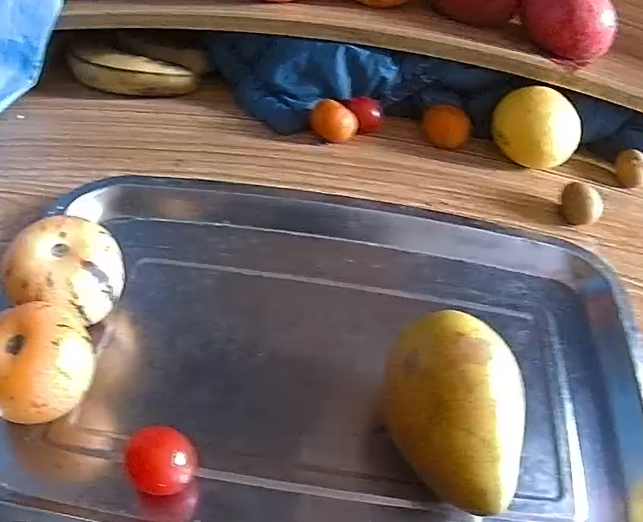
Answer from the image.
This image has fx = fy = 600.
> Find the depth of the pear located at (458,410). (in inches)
7.3 inches
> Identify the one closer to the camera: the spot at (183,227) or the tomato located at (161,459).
The tomato located at (161,459)
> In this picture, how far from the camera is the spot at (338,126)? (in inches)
14.5 inches
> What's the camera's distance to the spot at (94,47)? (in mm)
408 millimeters
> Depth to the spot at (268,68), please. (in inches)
15.3 inches
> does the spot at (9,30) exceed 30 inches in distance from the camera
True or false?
False
